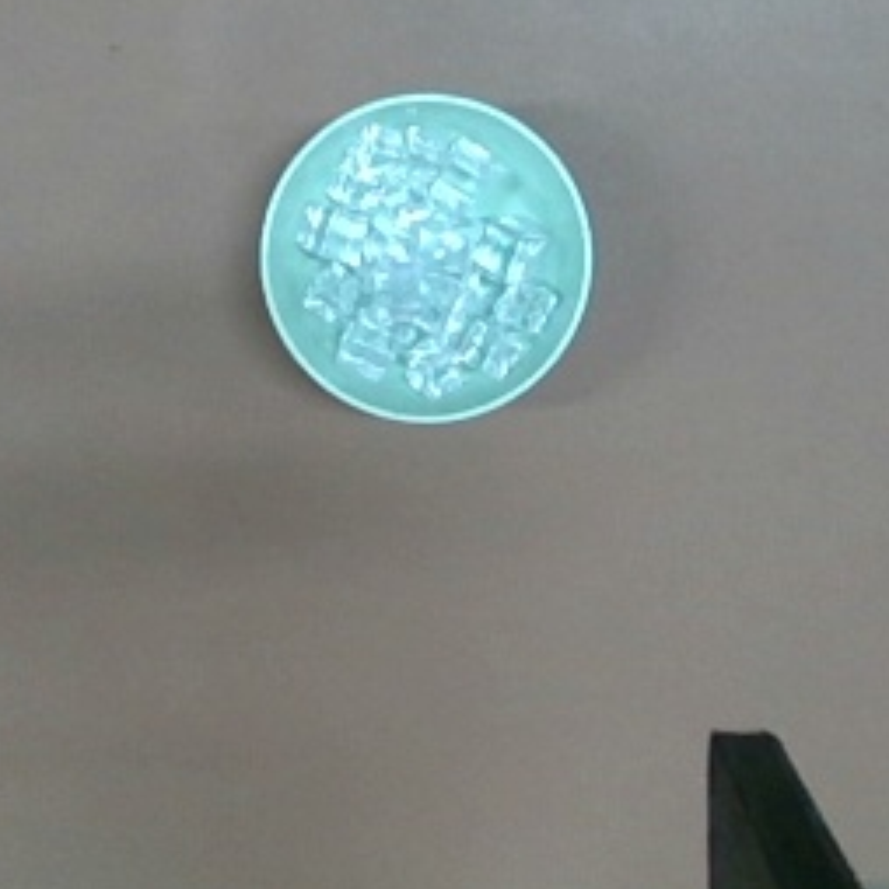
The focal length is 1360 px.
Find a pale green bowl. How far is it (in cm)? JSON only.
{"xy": [533, 187], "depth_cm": 57.8}
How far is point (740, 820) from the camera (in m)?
0.13
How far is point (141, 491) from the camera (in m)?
0.62
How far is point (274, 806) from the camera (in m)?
0.64
